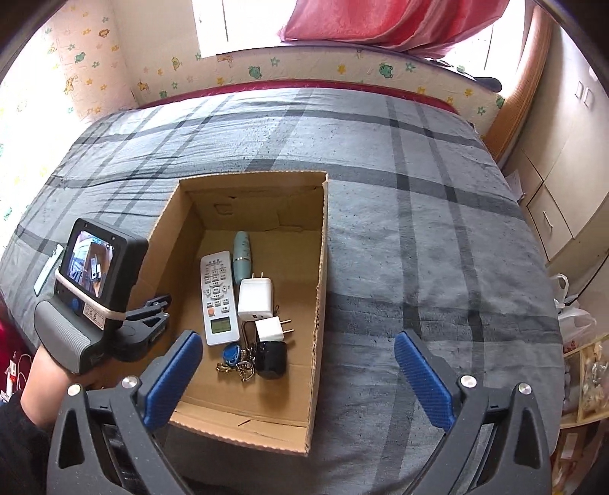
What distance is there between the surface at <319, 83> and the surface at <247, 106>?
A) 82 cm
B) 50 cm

B

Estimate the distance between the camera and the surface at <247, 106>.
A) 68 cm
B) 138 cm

A

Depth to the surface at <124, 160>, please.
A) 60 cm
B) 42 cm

A

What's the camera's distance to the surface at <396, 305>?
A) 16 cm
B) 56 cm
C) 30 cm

C

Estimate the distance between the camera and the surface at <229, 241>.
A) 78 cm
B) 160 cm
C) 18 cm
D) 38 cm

D

